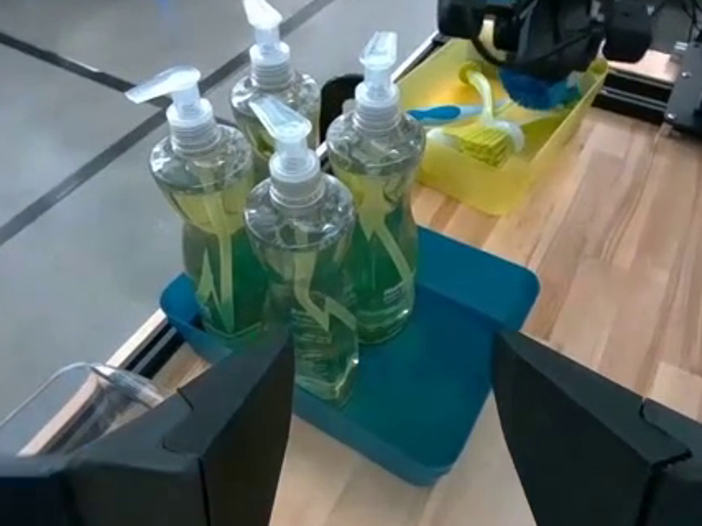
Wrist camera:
**Question:** In this image, which is closer: the point at (498, 285) or the point at (245, 485)?
**Answer:** the point at (245, 485)

**Question:** Work out how much farther the point at (12, 89) lies from the camera than the lime-green brush at (485, 130) does. (in mm)
**Answer:** 1779 mm

**Question:** Find how much deeper the point at (646, 362) is than the point at (633, 503) in this image. (in mm)
**Answer:** 384 mm

**Question:** how far between the point at (12, 89) and the lime-green brush at (485, 130)
(in mm)
**Answer:** 2480 mm

**Question:** Depth reading at the point at (117, 244) (mm)?
**Answer:** 1717 mm

